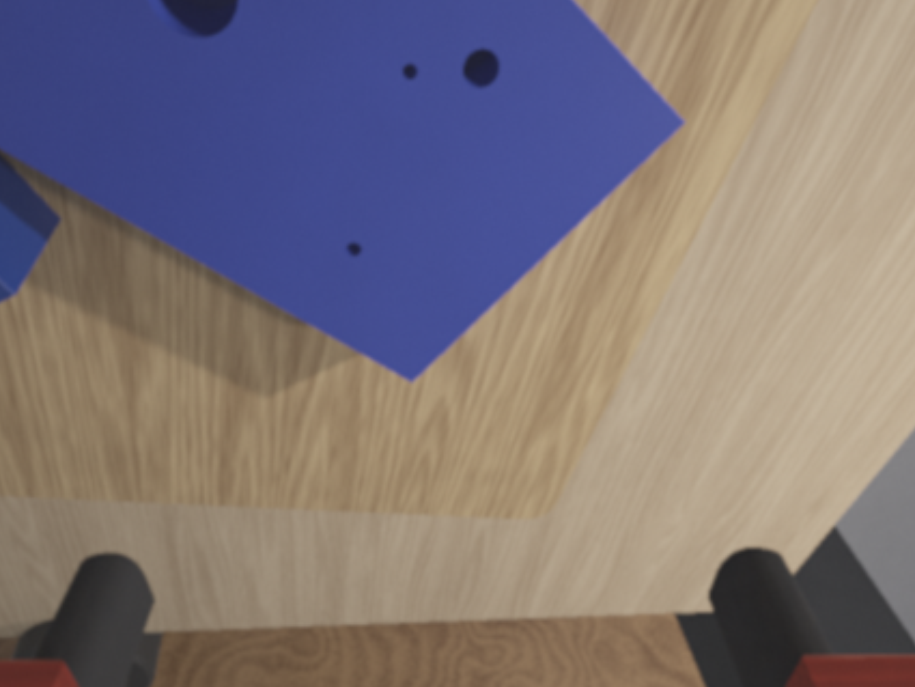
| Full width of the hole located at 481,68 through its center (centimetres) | 1.1 |
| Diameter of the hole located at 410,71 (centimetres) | 0.5 |
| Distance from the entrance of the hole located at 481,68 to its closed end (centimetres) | 1.9 |
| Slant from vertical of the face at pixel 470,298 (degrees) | 90 |
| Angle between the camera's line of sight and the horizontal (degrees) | 51 |
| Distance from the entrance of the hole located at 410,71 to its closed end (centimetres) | 0.9 |
